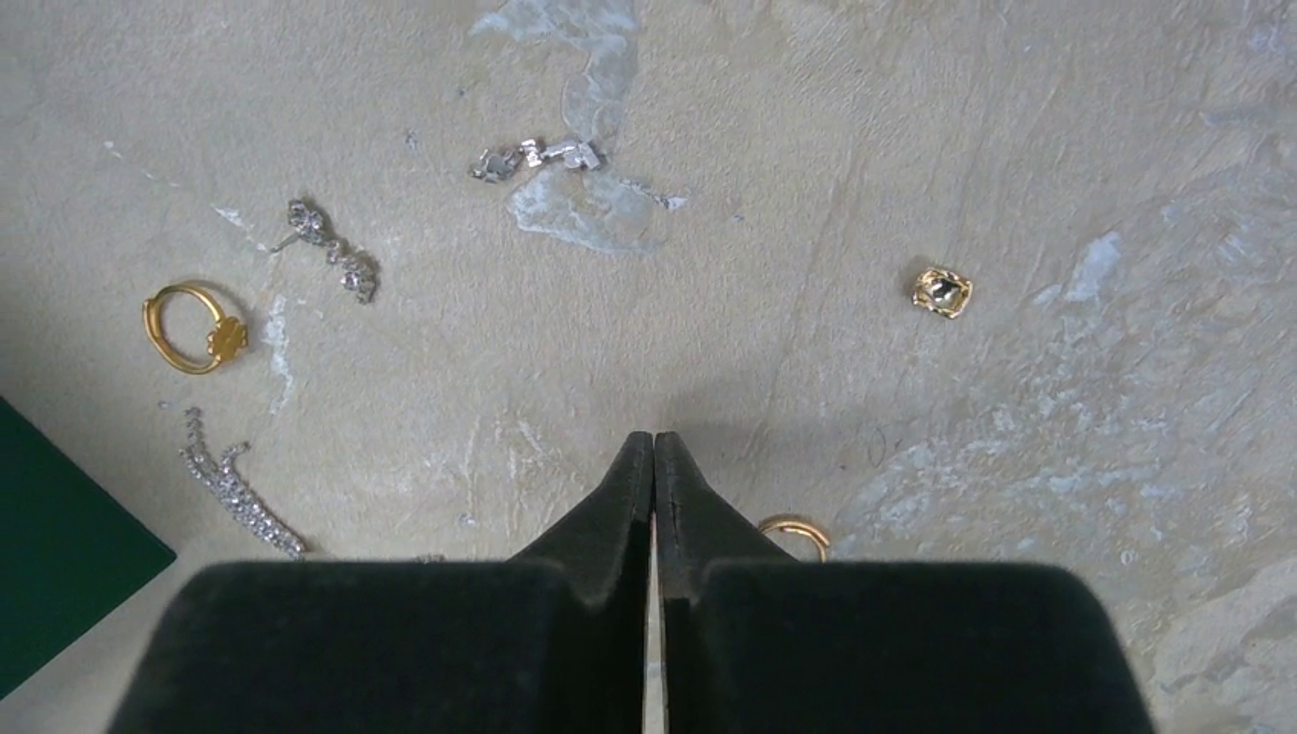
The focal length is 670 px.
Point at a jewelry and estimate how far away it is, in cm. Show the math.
Location: (227, 337)
Edges: (156, 294), (224, 362)
Apparent span = √((224 - 156)² + (362 - 294)²) = 96 px
True span ≈ 2.3 cm
Depth = focal length · true span / apparent span = 670 · 2.3 / 96 = 16.1 cm
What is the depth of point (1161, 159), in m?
0.14
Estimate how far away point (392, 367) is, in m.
0.16
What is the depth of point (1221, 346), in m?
0.15
